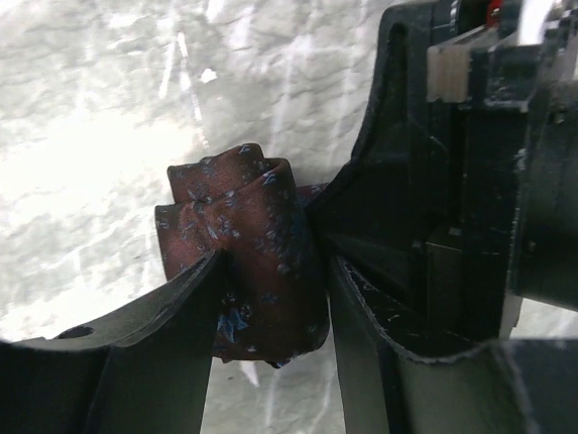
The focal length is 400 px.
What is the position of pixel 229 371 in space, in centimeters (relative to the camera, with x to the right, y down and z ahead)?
(-2.9, 7.6, 19.5)

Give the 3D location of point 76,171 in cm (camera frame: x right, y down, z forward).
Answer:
(-9.5, -2.0, 17.6)

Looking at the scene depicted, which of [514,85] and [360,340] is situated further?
[360,340]

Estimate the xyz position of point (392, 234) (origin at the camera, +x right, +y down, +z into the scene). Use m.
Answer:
(0.033, 0.006, 0.127)

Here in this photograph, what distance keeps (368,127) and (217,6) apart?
117 millimetres

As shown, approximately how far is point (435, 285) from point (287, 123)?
11.5cm

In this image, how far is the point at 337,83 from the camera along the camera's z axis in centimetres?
18.9

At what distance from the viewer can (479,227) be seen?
81mm

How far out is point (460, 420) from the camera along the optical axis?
4.3 centimetres

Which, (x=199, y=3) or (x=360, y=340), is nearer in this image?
(x=360, y=340)

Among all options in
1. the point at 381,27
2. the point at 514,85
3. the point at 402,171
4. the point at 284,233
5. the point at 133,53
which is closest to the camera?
the point at 514,85

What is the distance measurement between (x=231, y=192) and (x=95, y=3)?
11.1 centimetres

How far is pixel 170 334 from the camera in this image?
0.087 metres

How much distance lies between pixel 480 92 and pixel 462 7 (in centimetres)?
2.7

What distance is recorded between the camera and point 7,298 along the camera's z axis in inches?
6.95

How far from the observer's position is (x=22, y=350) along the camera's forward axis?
0.134 feet

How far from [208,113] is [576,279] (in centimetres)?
15.2

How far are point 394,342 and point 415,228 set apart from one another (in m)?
0.040

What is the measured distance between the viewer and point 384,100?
97 mm

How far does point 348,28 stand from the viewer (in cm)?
18.7

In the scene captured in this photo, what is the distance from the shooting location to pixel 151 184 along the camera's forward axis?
18.1 cm

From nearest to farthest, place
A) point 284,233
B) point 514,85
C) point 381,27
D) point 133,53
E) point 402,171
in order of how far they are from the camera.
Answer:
1. point 514,85
2. point 381,27
3. point 402,171
4. point 284,233
5. point 133,53

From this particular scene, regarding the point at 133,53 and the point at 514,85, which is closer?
the point at 514,85
